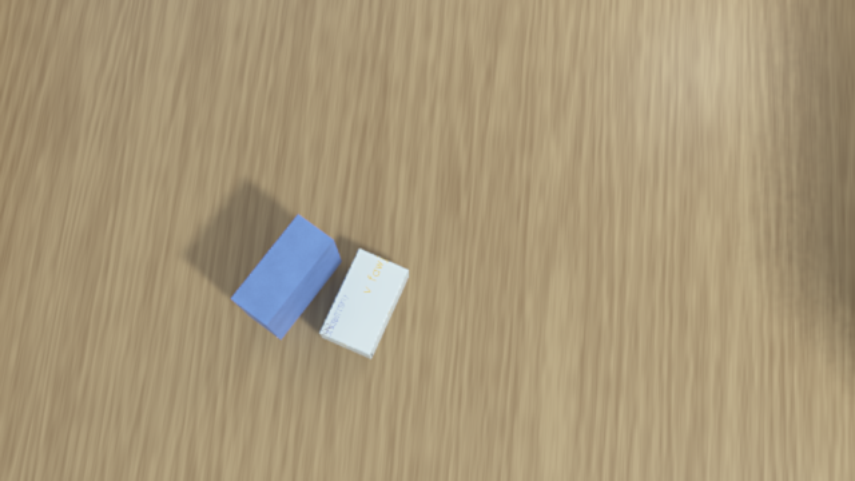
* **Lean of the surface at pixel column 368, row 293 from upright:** 90 deg
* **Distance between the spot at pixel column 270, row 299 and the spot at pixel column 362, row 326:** 8.3 centimeters
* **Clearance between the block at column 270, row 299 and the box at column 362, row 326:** 1.3 centimeters
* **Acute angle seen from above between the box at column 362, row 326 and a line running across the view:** 66 deg
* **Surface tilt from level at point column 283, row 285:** 0 deg
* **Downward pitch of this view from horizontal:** 76 deg
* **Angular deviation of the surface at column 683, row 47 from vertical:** 90 deg
